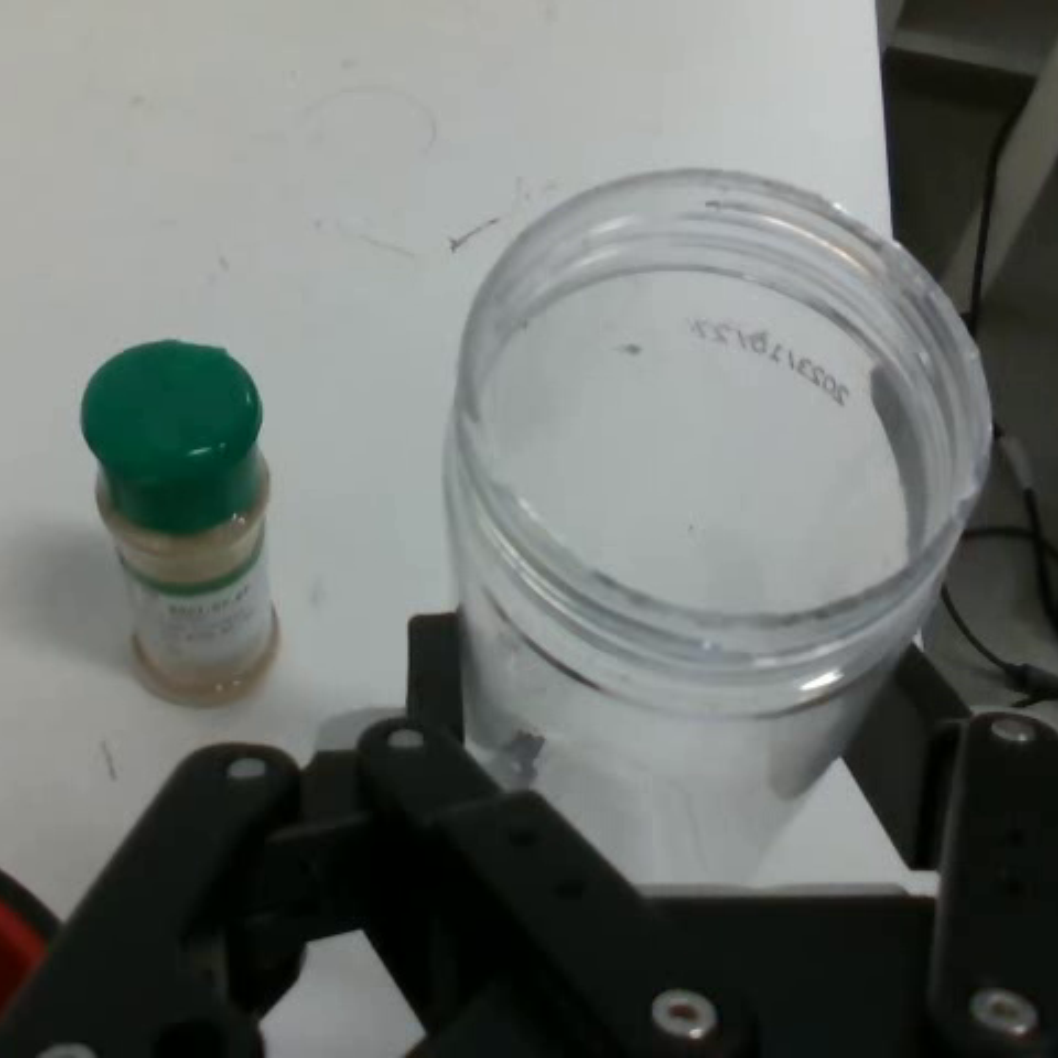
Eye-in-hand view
<question>Compared with 2 cm, is the green cap located at x=173, y=413 wider?
A) No B) Yes</question>
<answer>B</answer>
<question>Centring the green cap located at x=173, y=413 horizontally in the frame: does it need to travel right or left?
A) left B) right</question>
<answer>B</answer>
